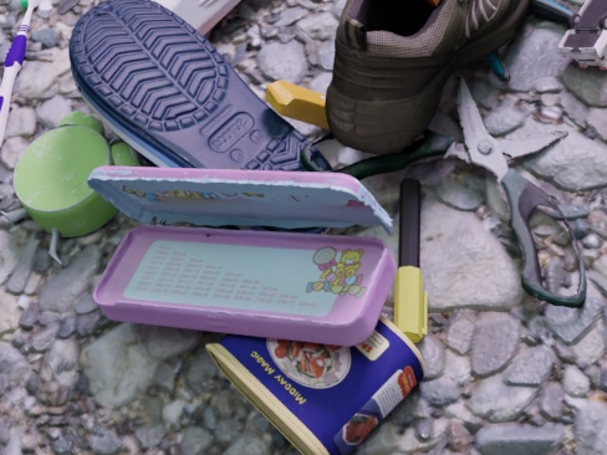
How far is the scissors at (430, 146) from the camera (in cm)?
79.9
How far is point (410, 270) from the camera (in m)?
0.788
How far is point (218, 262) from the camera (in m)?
0.695
